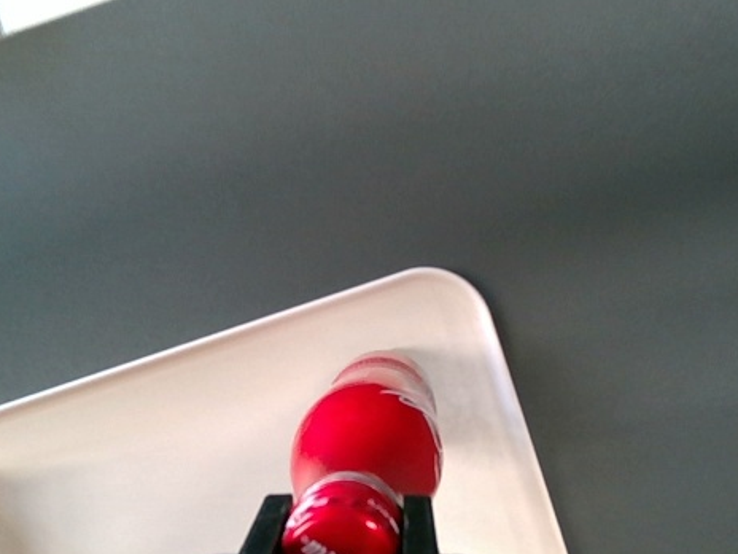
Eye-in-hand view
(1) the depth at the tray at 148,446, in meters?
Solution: Depth: 0.322 m.
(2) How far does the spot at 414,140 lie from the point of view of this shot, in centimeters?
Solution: 32.6 cm, roughly.
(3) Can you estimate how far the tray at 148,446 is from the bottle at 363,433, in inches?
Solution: It's about 7.9 in.
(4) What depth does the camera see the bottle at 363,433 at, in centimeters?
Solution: The camera is 16.5 cm from the bottle at 363,433.
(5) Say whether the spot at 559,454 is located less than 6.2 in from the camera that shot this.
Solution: no
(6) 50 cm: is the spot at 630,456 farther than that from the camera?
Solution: no
